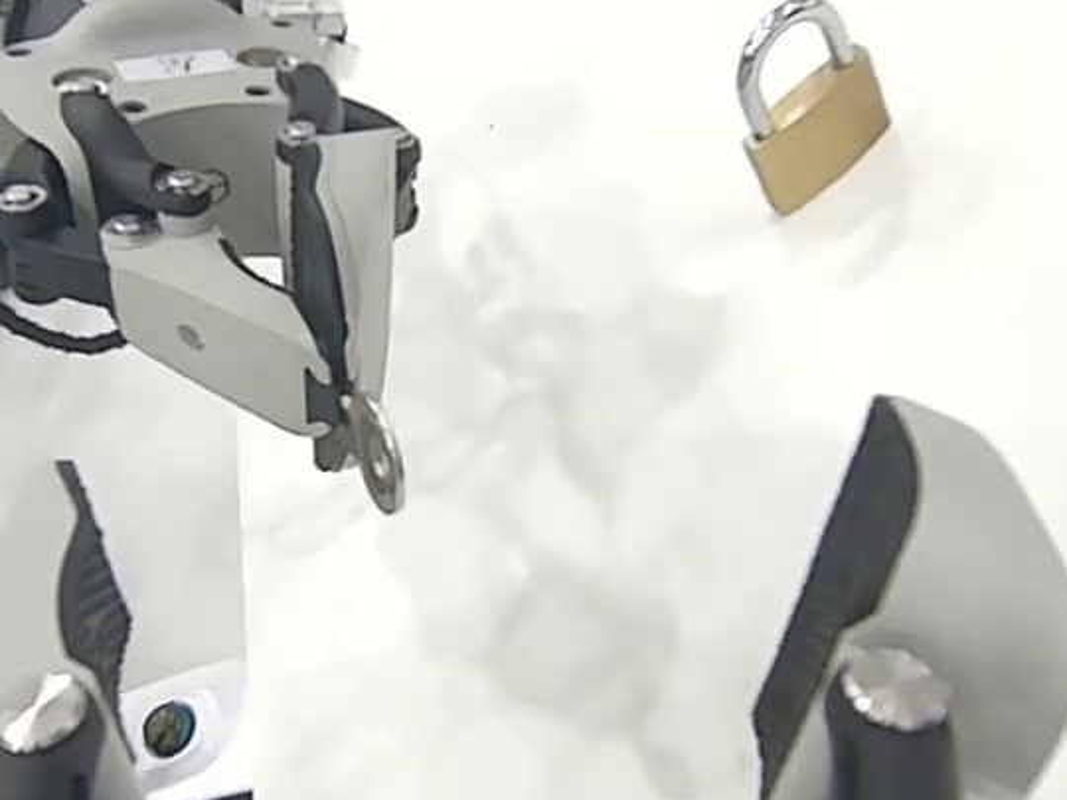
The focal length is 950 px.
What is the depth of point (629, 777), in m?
0.243
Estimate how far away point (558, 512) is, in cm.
29.7
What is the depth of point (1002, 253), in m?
0.255
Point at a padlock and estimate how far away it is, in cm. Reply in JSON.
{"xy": [815, 115], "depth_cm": 28.2}
